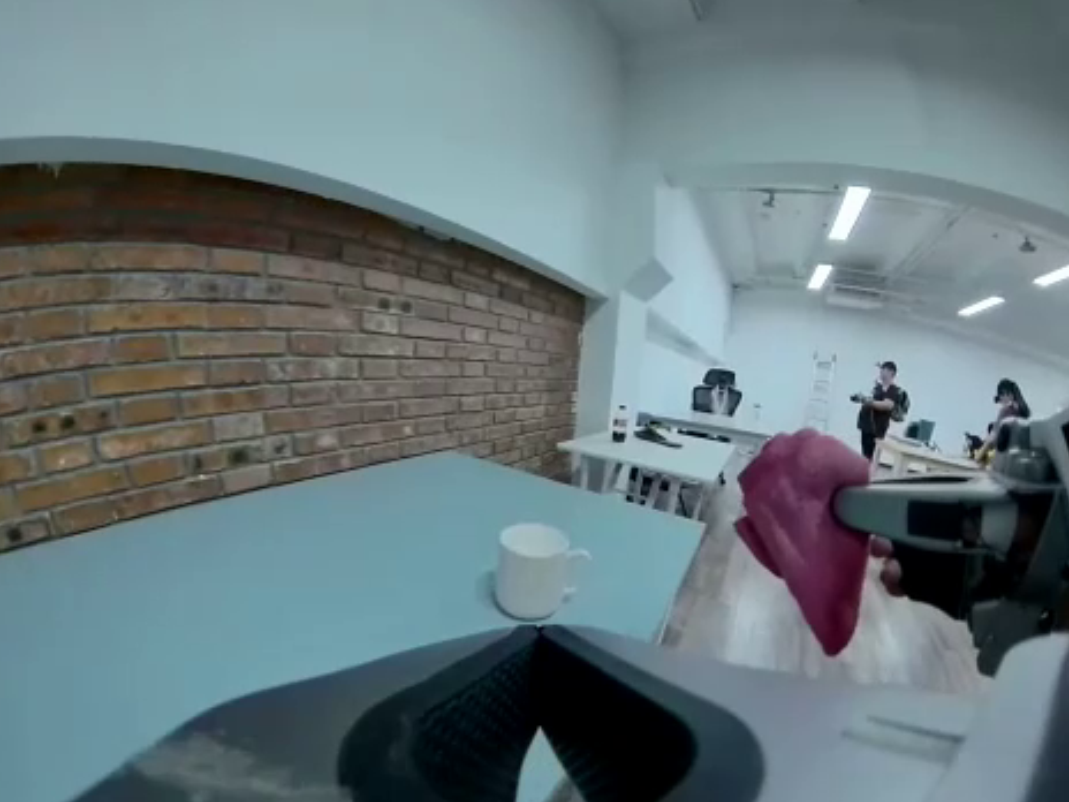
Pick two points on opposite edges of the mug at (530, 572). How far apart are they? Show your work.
Actual span: about 11.8 cm
Edge pixels: (509, 616), (553, 527)
Span in pixels = sqrt((553 - 509)^2 + (616 - 527)^2) = 99 px
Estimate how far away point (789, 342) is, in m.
4.48
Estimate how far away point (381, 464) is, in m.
0.93
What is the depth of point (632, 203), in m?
1.41
